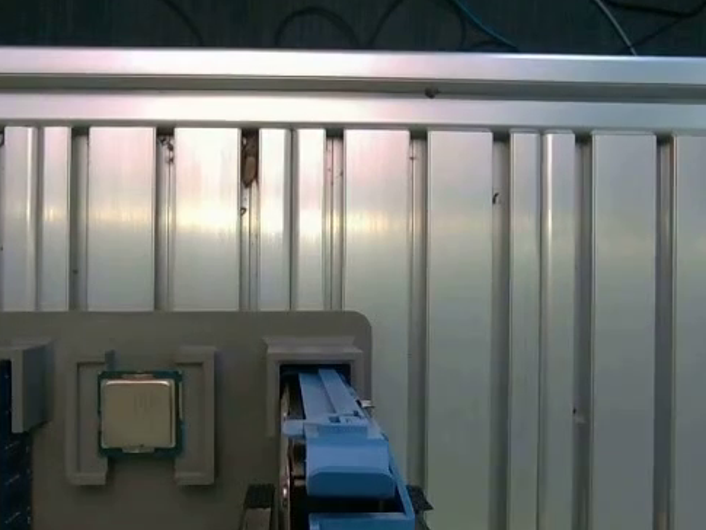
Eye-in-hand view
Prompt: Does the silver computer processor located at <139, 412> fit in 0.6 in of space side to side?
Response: Nope

